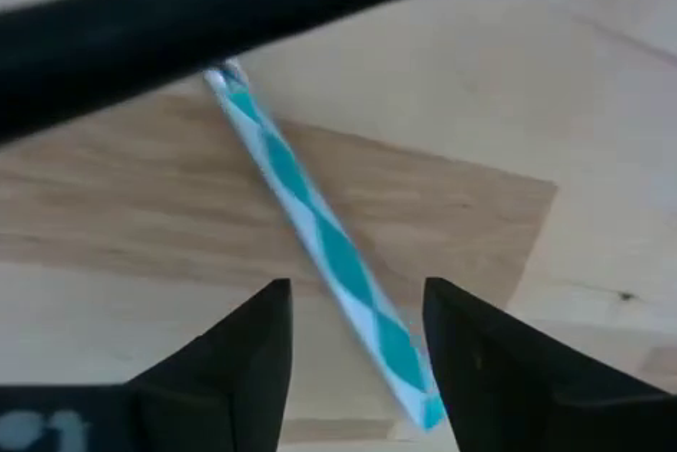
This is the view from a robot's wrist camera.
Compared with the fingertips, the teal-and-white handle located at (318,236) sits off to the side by 1 cm to the left.
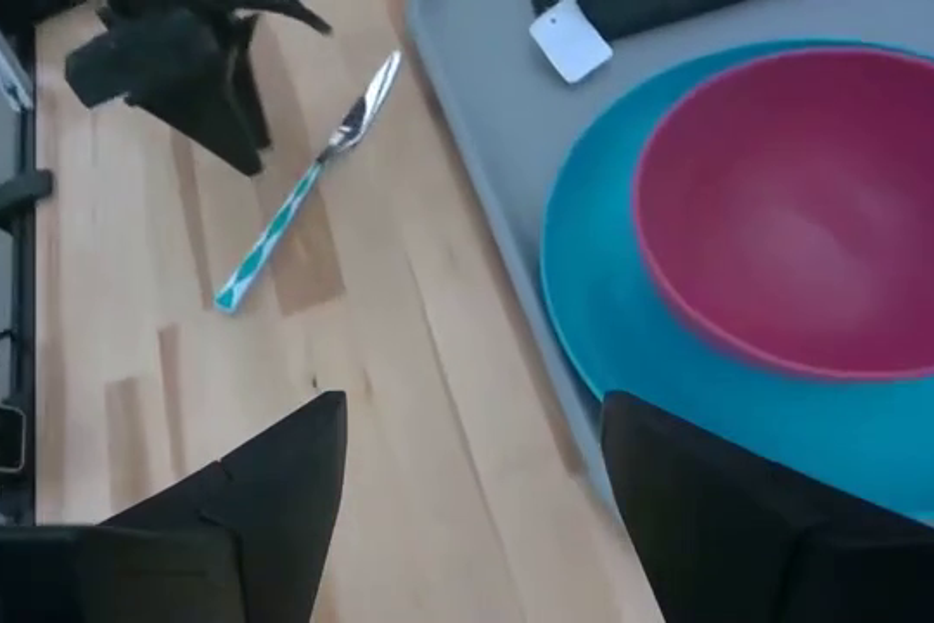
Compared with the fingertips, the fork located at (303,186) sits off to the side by 9 cm to the left.
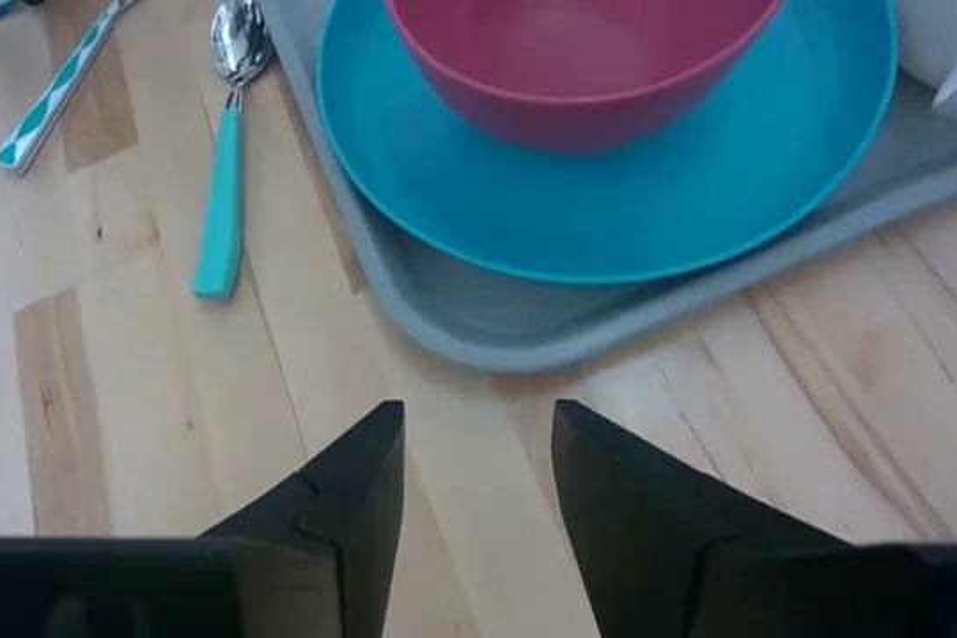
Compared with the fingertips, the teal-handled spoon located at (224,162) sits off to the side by 12 cm to the left.
